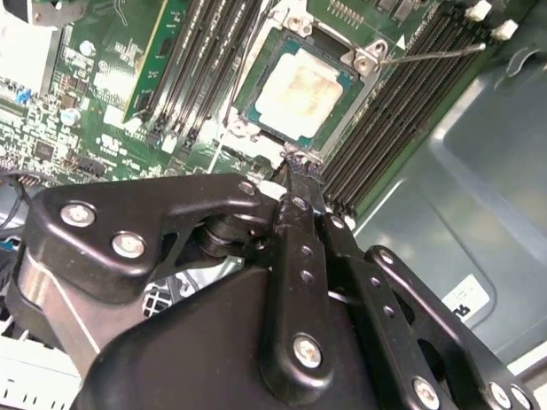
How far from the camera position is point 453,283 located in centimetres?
17.2

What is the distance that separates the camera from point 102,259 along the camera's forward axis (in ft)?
0.208

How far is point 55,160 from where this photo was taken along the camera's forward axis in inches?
9.32

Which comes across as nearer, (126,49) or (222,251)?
(222,251)

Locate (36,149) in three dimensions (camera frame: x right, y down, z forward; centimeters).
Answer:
(-15.8, -3.7, 23.0)

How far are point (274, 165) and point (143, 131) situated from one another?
0.290 feet

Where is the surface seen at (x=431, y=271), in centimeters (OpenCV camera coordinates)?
(8.4, 3.5, 18.8)

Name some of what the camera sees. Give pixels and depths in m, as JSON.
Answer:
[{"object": "cpu", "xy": [300, 87], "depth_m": 0.207}]

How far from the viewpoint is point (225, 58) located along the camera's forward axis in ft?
0.667

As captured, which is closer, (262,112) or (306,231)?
(306,231)

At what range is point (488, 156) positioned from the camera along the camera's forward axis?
0.187 meters

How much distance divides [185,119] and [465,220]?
0.171 meters

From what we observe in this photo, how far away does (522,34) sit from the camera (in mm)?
196

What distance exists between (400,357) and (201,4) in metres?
0.191

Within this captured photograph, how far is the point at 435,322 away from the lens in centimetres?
9.9

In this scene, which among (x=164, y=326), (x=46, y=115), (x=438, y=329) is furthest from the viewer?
(x=46, y=115)

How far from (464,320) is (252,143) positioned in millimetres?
153

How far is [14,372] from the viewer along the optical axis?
0.229 metres
